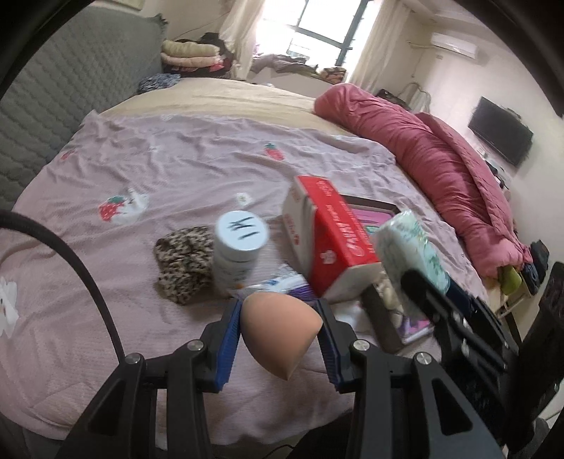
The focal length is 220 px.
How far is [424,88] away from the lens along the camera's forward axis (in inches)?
78.32

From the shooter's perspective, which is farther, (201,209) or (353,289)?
(201,209)

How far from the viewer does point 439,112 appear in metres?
1.901

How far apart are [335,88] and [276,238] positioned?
1105 mm

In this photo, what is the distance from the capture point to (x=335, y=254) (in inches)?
9.53

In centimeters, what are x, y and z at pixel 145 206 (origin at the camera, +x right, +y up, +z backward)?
(-21.9, 6.5, -30.1)

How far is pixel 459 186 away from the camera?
0.579 m

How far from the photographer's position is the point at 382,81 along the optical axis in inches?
91.22

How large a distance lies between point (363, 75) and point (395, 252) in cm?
335.9

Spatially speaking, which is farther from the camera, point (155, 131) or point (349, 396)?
point (155, 131)

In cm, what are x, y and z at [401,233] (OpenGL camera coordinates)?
(8.3, 0.8, -13.0)

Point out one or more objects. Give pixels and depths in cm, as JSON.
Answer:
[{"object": "peach sponge", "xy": [279, 332], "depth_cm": 9.2}, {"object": "bed", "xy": [176, 159], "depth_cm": 41.4}]

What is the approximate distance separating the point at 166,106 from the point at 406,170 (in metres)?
1.088

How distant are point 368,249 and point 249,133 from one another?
505mm

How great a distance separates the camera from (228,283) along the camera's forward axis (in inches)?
8.90

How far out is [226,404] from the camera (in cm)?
17.1

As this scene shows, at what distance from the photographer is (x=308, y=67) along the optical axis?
218.4cm
